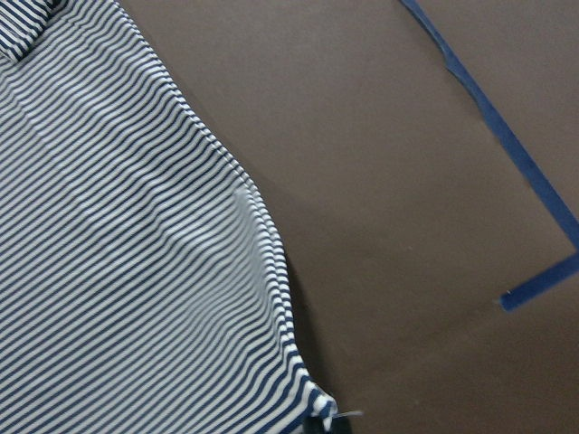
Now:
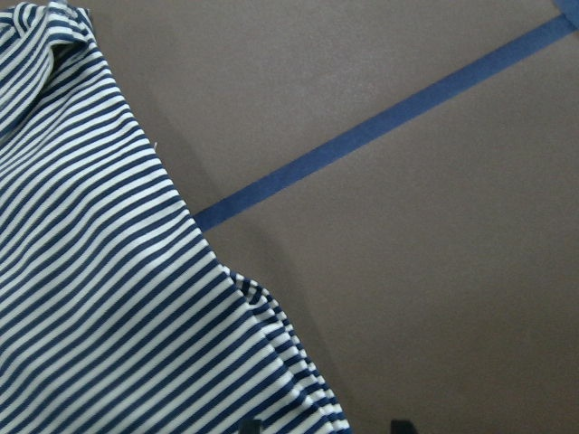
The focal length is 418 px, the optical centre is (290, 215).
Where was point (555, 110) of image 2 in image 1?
out of view
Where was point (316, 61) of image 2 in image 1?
out of view
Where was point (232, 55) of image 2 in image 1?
out of view
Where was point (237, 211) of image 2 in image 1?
out of view
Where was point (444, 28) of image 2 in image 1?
out of view
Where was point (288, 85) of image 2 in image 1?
out of view
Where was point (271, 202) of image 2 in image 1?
out of view
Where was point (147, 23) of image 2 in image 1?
out of view
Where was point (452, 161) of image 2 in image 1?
out of view
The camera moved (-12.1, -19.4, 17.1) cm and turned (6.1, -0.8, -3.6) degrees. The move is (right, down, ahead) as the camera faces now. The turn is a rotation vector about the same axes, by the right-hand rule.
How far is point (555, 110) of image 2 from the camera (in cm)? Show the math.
Match in image 1: out of view, so can't triangulate
Depth ≈ 17.7 cm
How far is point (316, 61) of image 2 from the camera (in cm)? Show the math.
Match in image 1: out of view, so can't triangulate
Depth ≈ 20.3 cm
